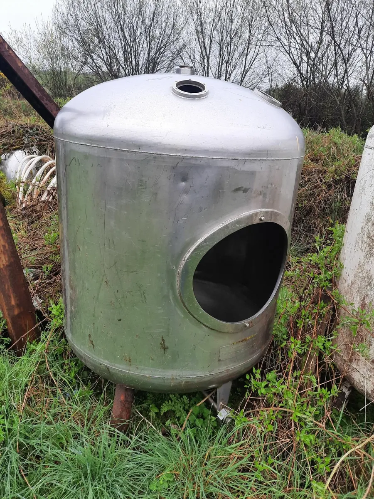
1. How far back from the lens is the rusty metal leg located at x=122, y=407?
about 2.0 meters
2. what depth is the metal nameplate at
about 1.9 meters
